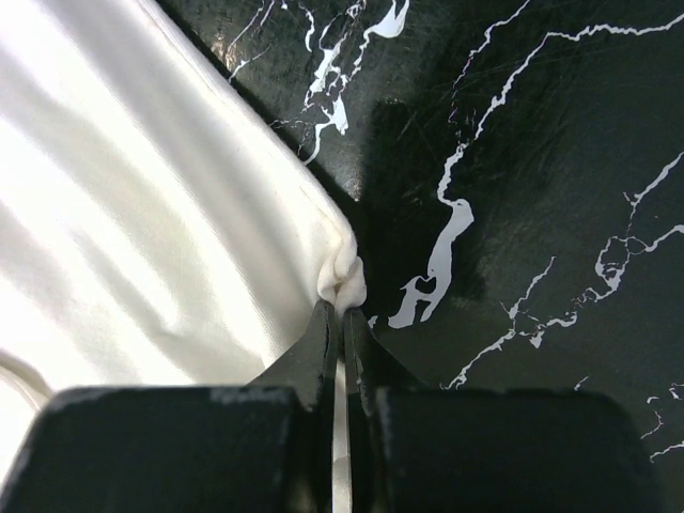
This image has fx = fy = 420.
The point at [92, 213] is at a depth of 0.155 metres.
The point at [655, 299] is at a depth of 0.127 metres.
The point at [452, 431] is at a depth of 0.031 metres.
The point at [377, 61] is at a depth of 0.114 metres.
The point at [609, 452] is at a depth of 0.030 metres.
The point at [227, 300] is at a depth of 0.157 metres.
